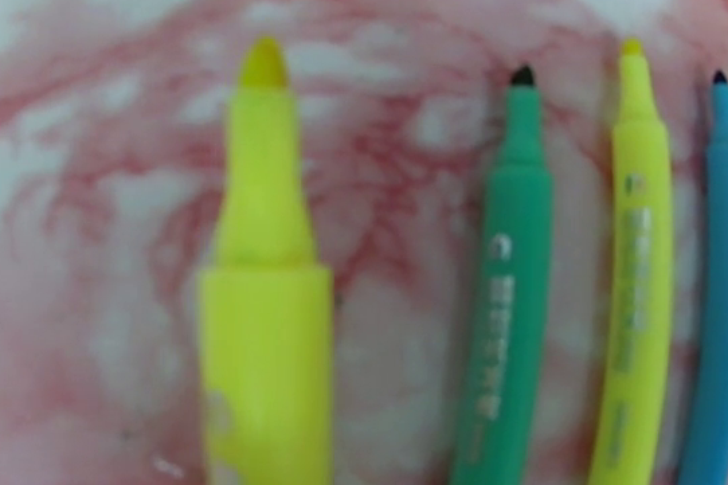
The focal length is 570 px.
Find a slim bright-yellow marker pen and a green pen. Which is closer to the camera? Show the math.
Slim bright-yellow marker pen: pixel (266, 292), depth ~ 5.8 cm
Green pen: pixel (493, 427), depth ~ 10.0 cm
Compare the depths: 5.8 < 10.0
Closer to the camera: slim bright-yellow marker pen
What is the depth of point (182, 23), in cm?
11.6
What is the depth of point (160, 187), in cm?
11.3
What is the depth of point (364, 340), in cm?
11.3
